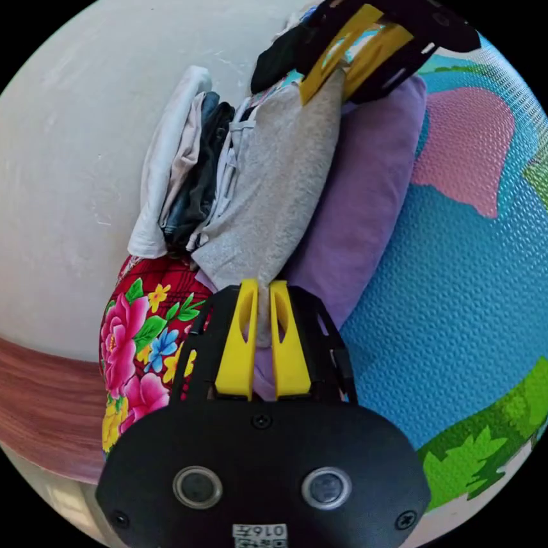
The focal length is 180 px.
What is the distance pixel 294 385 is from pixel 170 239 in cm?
34.7

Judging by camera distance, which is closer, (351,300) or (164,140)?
(351,300)

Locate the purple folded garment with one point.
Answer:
[367,187]

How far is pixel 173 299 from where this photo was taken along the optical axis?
0.301 meters

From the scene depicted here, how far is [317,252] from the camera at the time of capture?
0.481 feet

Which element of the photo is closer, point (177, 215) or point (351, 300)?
point (351, 300)

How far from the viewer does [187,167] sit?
0.849 ft

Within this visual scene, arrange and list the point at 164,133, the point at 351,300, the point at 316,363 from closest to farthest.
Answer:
the point at 316,363 → the point at 351,300 → the point at 164,133

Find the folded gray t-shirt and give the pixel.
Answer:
[276,181]

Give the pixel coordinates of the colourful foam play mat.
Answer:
(469, 310)

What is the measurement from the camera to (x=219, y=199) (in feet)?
0.994

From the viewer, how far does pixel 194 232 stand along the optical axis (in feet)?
1.032

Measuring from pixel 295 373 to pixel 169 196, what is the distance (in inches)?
13.32

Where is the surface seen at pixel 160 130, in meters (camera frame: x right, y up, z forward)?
(-0.212, 0.274, 0.235)

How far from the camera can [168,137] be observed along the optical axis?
0.232m

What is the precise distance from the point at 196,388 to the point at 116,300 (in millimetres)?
454

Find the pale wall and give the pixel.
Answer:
(53,156)

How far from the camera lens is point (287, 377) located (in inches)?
2.48

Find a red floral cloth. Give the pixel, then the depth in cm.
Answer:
[142, 341], 25.1 cm

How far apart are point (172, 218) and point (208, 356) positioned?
0.310 metres

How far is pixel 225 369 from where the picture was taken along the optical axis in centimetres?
6.4

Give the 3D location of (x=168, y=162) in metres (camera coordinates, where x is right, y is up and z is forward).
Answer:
(-0.183, 0.197, 0.249)
